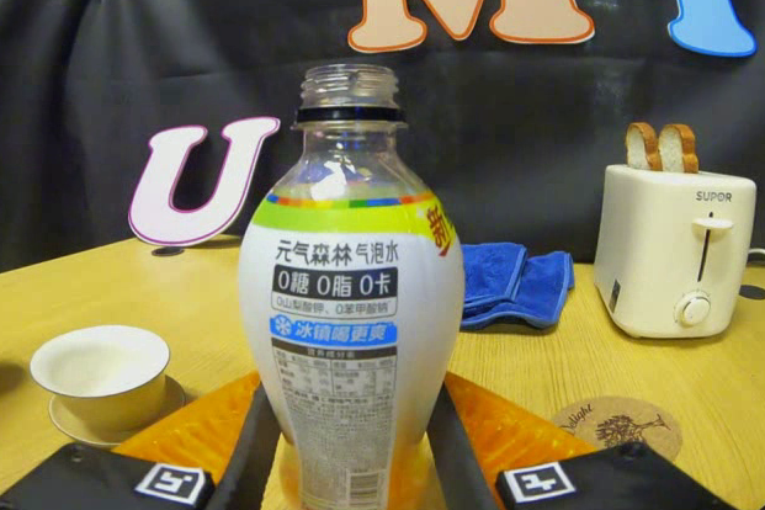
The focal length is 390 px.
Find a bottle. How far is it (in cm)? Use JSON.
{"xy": [349, 263], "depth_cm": 8.3}
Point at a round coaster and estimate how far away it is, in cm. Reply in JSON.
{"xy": [606, 419], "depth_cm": 18.6}
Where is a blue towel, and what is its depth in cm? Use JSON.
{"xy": [546, 281], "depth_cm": 43.8}
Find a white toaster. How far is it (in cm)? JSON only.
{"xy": [678, 213], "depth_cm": 24.6}
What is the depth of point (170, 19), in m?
0.754
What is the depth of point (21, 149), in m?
0.611
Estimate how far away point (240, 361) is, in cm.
30.0
